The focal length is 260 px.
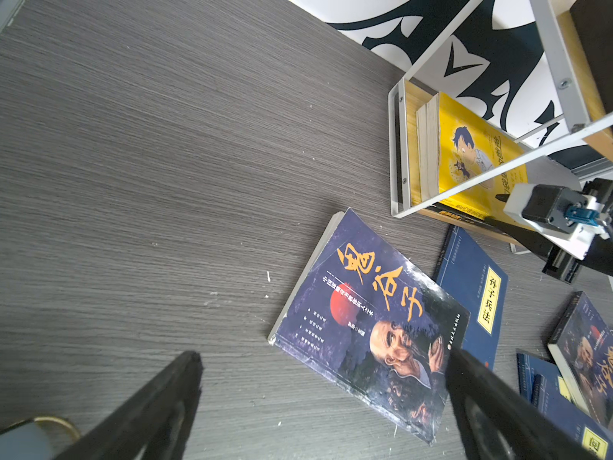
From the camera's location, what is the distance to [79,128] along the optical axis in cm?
22.8

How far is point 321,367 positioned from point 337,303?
0.057 m

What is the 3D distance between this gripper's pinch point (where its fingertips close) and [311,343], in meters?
0.161

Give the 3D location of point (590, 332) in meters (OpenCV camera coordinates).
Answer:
(0.538, 0.182, 0.464)

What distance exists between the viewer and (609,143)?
0.595 ft

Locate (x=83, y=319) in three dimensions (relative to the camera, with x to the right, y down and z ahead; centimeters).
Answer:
(-16.1, 6.0, 19.8)

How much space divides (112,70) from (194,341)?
248mm

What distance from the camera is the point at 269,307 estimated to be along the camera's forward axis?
25.6 cm

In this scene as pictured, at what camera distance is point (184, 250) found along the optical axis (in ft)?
0.776

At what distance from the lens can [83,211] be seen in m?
0.215

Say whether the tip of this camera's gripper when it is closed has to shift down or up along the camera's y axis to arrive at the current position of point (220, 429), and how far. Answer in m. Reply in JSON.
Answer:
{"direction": "down", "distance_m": 0.102}

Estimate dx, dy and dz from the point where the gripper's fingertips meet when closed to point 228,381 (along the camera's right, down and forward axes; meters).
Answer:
(-0.071, 0.072, 0.129)

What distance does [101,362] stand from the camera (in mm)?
196

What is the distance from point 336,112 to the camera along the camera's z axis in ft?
1.167

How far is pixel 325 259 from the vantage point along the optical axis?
0.882 ft

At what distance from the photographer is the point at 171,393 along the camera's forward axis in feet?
0.263

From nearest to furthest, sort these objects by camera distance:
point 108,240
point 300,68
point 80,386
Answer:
point 80,386 → point 108,240 → point 300,68

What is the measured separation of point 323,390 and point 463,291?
0.241 meters

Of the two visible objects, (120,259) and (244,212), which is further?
(244,212)

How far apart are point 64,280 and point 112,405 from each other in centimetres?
9.1

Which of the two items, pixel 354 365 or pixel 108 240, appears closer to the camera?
pixel 108 240

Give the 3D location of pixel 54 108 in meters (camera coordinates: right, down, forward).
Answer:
(-0.210, -0.096, 0.225)

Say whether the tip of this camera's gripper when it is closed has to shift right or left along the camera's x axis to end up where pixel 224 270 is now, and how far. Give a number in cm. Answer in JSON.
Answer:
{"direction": "left", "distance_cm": 8.1}

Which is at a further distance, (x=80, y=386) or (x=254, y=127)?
(x=254, y=127)

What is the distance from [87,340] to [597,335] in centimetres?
78.0

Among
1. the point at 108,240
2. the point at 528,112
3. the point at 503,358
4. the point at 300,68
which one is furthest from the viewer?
the point at 528,112
